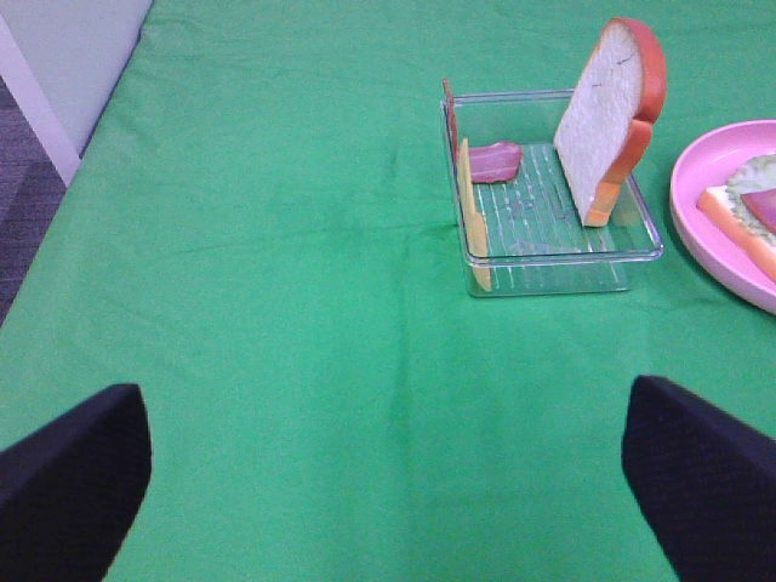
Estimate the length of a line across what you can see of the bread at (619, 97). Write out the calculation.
Real size ≈ 13.4 cm
Edge pixels: (574, 200), (649, 29)
Size in pixels = sqrt((649 - 574)^2 + (200 - 29)^2) = 187 px
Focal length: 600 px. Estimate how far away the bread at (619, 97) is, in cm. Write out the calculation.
Depth = focal length * real size / size in pixels = 600 * 13.4 / 187 = 43.0 cm
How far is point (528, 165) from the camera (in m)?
0.53
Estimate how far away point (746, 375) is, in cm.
39.4
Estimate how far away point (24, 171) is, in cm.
159.1
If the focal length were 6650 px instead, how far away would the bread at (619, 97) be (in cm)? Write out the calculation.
Depth = focal length * real size / size in pixels = 6650 * 13.4 / 187 = 476.5 cm
